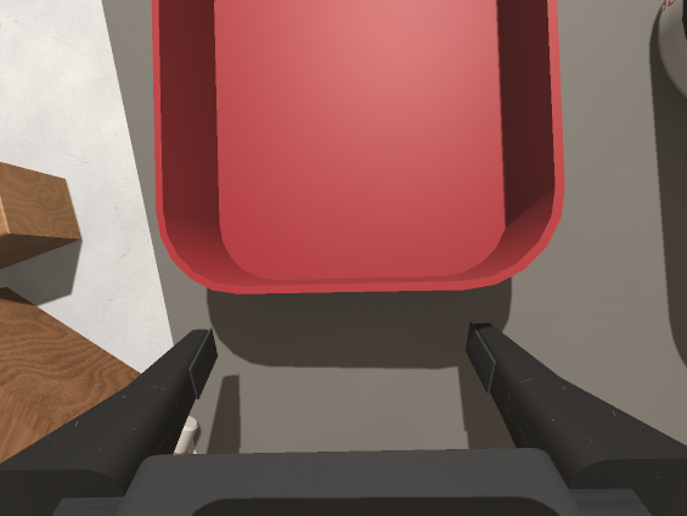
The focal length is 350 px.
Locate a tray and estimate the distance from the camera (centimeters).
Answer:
(355, 124), 13.7 centimeters

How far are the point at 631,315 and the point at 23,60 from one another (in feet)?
0.904

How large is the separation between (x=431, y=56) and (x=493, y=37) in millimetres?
23

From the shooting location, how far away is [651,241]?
12.7cm

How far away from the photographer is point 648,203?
0.127 meters

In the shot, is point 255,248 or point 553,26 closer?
point 553,26

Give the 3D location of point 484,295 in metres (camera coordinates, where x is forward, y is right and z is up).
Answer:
(0.133, 0.052, -0.014)

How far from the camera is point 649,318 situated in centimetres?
12.7

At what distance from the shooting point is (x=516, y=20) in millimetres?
116

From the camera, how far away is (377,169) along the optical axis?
13.6 centimetres

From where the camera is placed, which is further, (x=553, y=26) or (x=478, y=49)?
(x=478, y=49)

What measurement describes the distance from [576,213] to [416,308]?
6.7 centimetres

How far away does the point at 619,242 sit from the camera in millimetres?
128

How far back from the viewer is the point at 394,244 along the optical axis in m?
0.135

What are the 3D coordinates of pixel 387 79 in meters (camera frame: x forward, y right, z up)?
(0.136, 0.016, 0.068)

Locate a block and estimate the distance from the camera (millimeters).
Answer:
(4, 218), 124 millimeters

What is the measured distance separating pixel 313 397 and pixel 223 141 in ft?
0.360

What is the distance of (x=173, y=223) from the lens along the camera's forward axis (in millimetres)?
111
